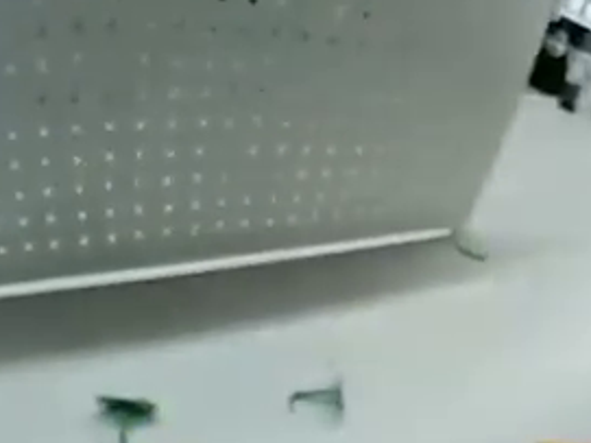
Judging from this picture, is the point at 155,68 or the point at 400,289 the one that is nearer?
the point at 155,68

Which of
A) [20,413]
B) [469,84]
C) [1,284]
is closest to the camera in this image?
[20,413]

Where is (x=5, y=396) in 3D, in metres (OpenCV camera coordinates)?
(-0.226, 0.128, 0.286)

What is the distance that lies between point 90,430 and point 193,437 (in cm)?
7.6

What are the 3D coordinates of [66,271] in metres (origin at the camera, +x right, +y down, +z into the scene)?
(-0.212, 0.043, 0.388)

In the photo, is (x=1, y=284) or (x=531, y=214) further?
(x=531, y=214)

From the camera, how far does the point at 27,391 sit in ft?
0.968

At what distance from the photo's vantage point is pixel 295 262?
0.489 m

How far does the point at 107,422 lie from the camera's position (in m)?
0.294

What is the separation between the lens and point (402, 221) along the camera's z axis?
0.542 m

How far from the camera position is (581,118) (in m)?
1.575

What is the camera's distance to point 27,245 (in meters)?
0.356

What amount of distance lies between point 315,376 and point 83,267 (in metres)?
0.229

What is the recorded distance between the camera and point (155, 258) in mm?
424

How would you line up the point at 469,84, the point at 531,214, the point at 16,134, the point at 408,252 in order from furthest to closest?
the point at 531,214
the point at 408,252
the point at 469,84
the point at 16,134

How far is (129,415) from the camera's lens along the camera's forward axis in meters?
0.302

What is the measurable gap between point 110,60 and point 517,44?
41.8 centimetres

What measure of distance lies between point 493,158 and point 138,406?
19.25 inches

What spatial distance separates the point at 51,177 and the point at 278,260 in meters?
0.246

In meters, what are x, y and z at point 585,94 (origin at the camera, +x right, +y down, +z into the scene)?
(2.708, -1.243, 3.666)

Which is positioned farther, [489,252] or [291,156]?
[489,252]

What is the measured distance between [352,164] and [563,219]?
0.489 metres

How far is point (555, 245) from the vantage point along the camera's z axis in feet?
2.071
